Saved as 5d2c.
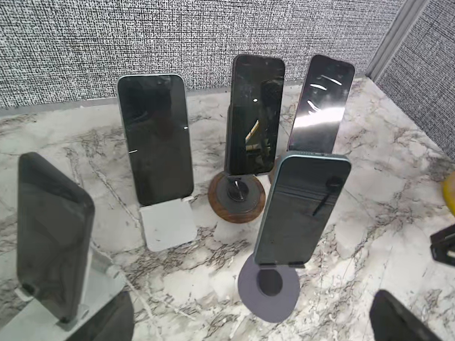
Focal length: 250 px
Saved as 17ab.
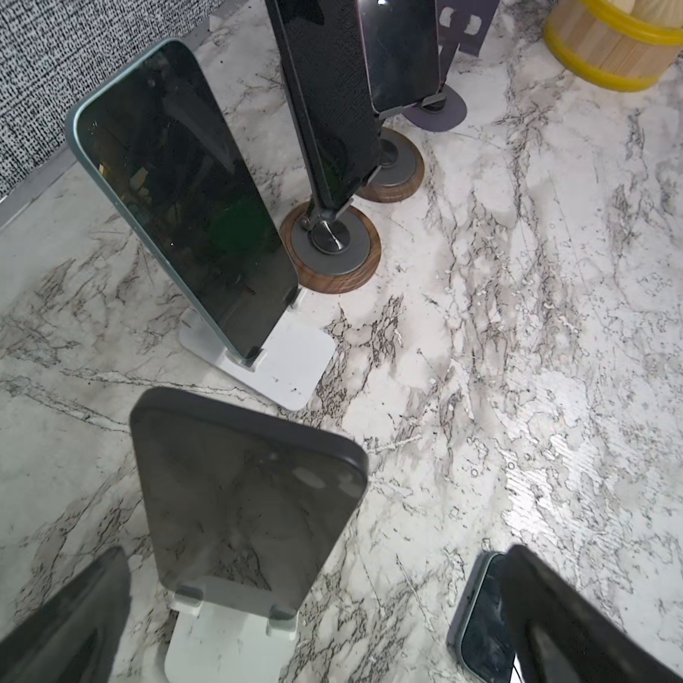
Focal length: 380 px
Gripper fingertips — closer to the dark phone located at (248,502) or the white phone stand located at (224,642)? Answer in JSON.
{"estimate": "dark phone"}
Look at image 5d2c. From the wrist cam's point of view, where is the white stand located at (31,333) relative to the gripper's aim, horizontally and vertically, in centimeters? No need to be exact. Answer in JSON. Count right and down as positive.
{"right_cm": -22, "down_cm": 18}
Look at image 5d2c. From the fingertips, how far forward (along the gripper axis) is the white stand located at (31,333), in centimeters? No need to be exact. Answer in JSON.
{"estimate_cm": 10}
